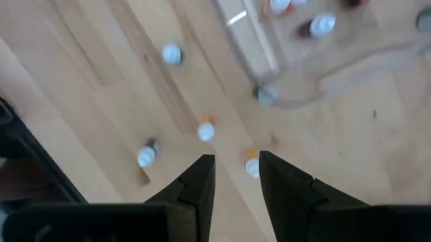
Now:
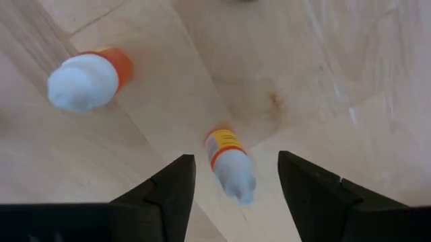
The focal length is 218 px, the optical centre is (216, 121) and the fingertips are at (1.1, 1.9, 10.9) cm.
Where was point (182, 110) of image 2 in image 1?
[232, 140]
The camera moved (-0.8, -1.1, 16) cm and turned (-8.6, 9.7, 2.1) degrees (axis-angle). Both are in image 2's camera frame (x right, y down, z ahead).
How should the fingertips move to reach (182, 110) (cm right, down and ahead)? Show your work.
Same point in image 1: (232, 140)
Lens distortion: small, but the shift is too small to rely on once the turn is undone
Estimated depth ≈ 11.4 cm
Right of the camera = (x − centre x) × depth / focal length = (182 − 216) × 11.4 / 218 = -1.8 cm
Down from the camera = (y − centre y) × depth / focal length = (110 − 121) × 11.4 / 218 = -0.6 cm
From the fingertips = (right, down, depth) − fingertips = (-1.8, -0.6, 11.4) − (1.1, 1.9, 10.9) = (-2.9, -2.5, 0.5) cm
Between the fingers? no
